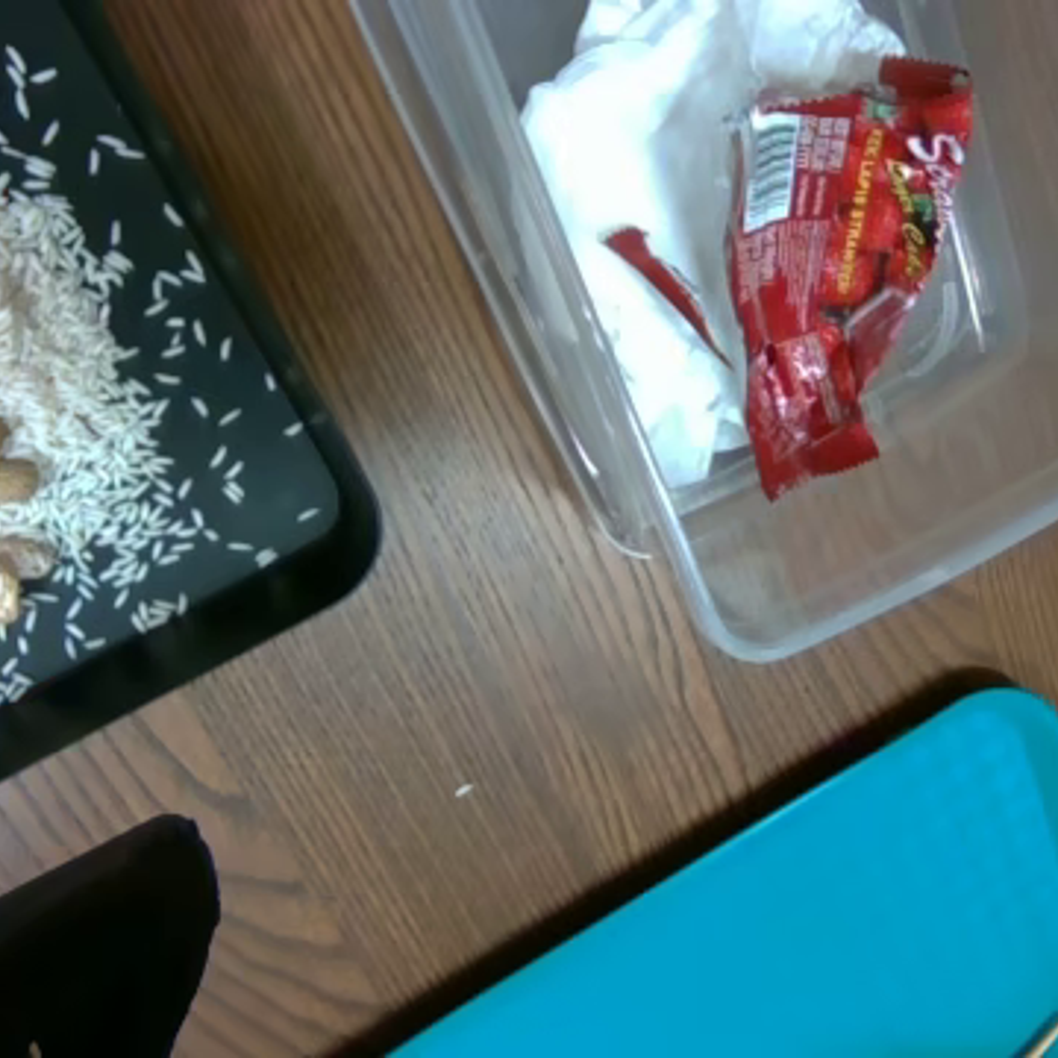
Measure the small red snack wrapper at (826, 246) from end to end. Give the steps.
Physical size ≈ 12.1 cm
Edges: (762, 488), (868, 91)
Size in pixels = √((868 − 762)² + (488 − 91)²) = 411 px
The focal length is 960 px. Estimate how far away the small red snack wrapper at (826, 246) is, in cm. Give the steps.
Depth = focal length × physical size / size in pixels = 960 × 12.1 / 411 = 28.3 cm
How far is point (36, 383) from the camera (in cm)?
26.0
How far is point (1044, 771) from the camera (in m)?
0.43
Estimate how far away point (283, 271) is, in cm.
28.3
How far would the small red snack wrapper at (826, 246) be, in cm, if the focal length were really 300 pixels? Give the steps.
Depth = focal length × physical size / size in pixels = 300 × 12.1 / 411 = 8.8 cm
